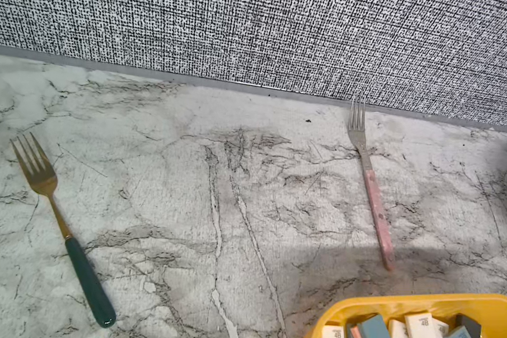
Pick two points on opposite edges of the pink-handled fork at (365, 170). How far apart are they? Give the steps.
Real size: about 21.0 cm
Endpoints: (352, 102), (386, 269)
Apparent size = sqrt((386 - 352)^2 + (269 - 102)^2) = 170 px
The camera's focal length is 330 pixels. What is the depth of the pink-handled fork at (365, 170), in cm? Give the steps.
Distance from the camera = focal length * real size / apparent size = 330 * 21.0 / 170 = 40.8 cm
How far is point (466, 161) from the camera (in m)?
0.47
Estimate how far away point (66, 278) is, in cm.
29.3
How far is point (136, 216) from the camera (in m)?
0.33
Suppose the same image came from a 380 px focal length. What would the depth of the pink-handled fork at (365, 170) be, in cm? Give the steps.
Distance from the camera = focal length * real size / apparent size = 380 * 21.0 / 170 = 46.9 cm
